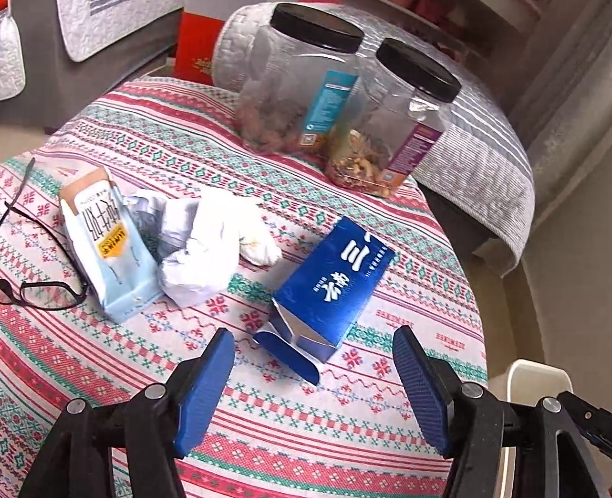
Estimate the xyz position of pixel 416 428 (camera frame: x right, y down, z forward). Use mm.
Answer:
(93, 151, 202)

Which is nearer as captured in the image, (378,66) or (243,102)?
(378,66)

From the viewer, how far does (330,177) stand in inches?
12.69

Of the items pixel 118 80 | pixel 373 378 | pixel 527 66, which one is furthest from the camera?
pixel 118 80

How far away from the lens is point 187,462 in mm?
143

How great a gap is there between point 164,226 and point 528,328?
87.9 centimetres

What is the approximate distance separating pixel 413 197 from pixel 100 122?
0.403 m

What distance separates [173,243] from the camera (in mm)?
164

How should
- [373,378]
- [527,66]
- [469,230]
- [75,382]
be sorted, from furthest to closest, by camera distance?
1. [527,66]
2. [469,230]
3. [373,378]
4. [75,382]

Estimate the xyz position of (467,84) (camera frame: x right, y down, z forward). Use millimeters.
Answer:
(312, -326, 447)

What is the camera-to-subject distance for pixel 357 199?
12.43 inches

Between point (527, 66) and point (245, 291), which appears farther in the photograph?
point (527, 66)

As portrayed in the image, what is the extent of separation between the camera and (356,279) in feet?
0.707

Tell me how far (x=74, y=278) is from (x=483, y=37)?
52.92 inches

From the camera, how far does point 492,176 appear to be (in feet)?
1.178

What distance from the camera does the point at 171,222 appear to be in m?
0.163

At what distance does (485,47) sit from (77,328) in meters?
1.376

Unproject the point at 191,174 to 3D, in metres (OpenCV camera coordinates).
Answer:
(-0.110, -0.072, 0.263)

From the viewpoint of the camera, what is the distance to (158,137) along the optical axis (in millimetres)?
271

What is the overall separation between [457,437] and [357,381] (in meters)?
0.167

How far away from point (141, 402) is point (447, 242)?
0.340m

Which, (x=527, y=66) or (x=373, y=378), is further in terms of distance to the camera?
(x=527, y=66)

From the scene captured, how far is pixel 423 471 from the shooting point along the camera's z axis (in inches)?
7.12
